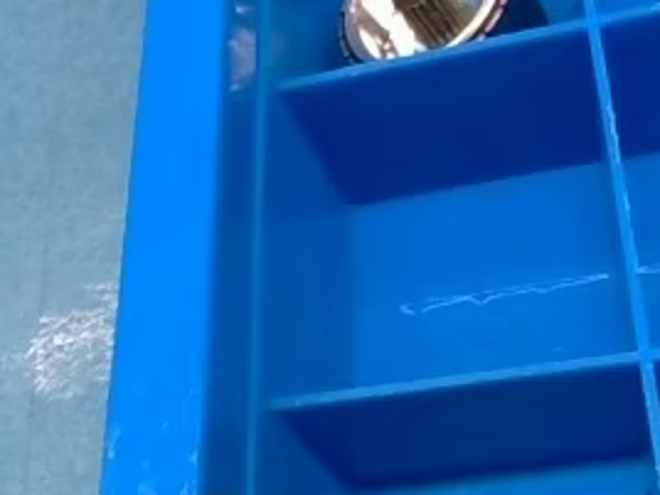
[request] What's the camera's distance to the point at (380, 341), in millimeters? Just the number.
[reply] 179
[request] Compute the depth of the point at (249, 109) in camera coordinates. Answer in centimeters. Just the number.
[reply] 15.6
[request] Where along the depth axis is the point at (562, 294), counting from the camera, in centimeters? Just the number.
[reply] 17.2
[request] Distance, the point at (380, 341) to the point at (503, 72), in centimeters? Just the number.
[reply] 5.3
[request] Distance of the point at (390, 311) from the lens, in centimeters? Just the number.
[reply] 18.2
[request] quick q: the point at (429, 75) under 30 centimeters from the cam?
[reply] yes
